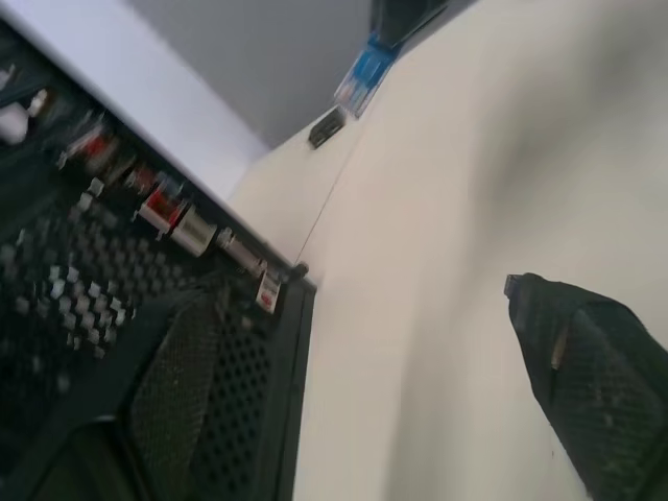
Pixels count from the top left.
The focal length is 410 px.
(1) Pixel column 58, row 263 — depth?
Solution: approx. 0.162 m
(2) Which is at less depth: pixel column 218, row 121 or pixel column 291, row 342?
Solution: pixel column 291, row 342
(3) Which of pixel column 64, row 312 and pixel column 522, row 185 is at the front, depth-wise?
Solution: pixel column 64, row 312
